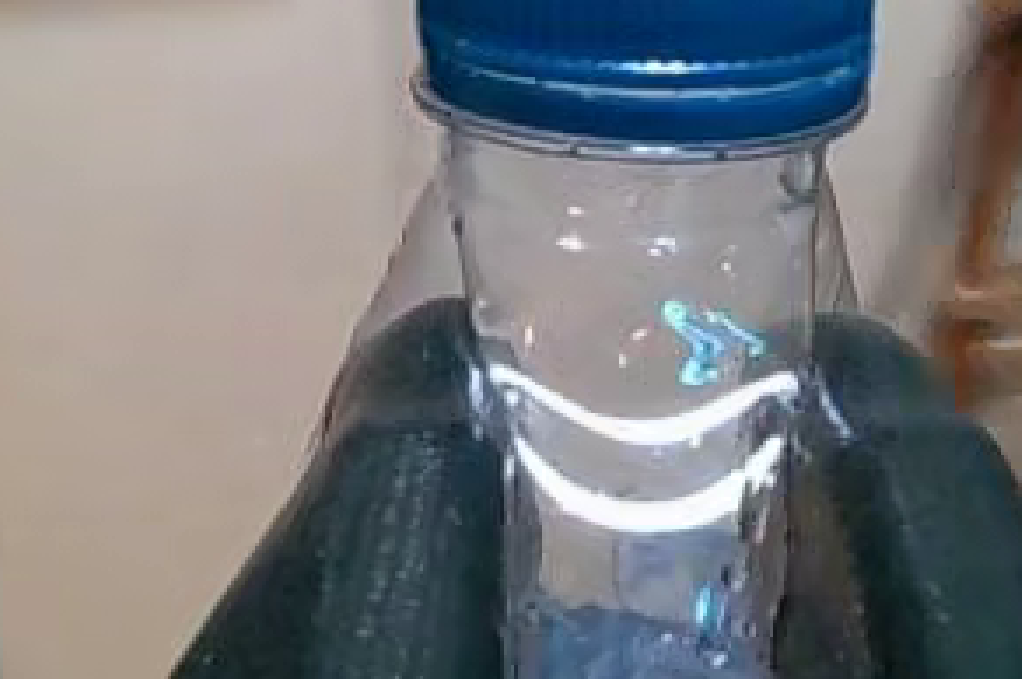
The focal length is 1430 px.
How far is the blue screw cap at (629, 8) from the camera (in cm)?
8.2
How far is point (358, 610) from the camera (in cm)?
6.4
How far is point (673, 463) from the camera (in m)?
0.084
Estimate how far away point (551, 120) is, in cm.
7.9
